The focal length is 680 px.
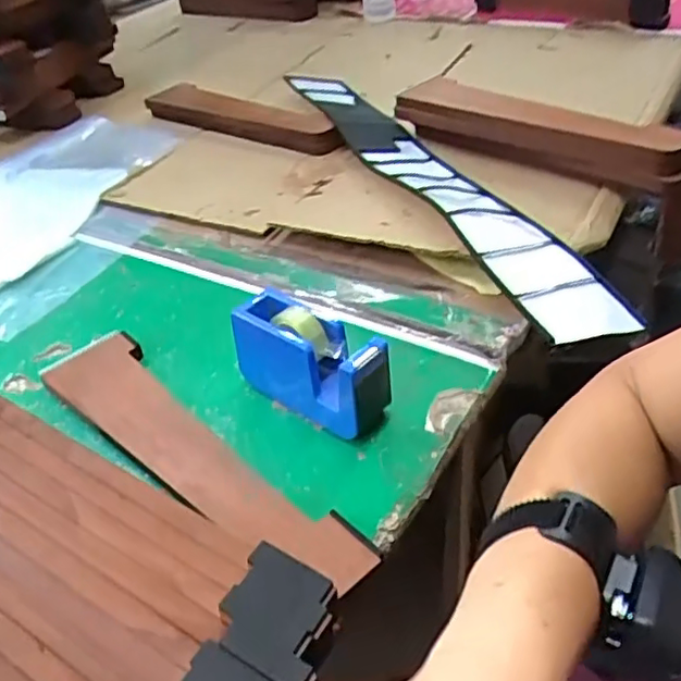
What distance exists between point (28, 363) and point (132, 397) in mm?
138

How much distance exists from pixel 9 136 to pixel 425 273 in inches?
29.49

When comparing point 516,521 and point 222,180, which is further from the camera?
point 222,180

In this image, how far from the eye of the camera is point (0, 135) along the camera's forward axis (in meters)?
1.04

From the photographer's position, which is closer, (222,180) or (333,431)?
(333,431)

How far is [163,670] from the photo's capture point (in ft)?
1.17

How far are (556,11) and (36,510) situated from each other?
1135 millimetres

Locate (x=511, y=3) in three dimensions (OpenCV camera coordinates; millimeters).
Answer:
(296, -581, 1168)

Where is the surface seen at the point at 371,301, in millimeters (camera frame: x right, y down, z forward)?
(30, -38, 665)

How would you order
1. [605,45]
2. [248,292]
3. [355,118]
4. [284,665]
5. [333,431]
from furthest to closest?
[605,45]
[355,118]
[248,292]
[333,431]
[284,665]

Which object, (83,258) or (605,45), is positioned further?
(605,45)

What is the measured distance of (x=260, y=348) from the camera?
21.38 inches

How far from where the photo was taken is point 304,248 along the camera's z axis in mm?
743

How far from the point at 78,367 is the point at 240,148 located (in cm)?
45.2

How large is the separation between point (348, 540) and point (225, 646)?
117mm

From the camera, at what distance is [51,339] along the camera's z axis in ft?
2.21

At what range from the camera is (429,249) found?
2.166ft

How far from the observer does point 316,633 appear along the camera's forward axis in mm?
359

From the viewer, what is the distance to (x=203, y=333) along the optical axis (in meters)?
0.65

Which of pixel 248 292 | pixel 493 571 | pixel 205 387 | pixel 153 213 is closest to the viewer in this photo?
pixel 493 571

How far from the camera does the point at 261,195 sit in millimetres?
813

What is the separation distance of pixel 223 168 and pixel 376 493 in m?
0.55

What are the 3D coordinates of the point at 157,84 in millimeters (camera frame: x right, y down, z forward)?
(-329, -460, 1215)
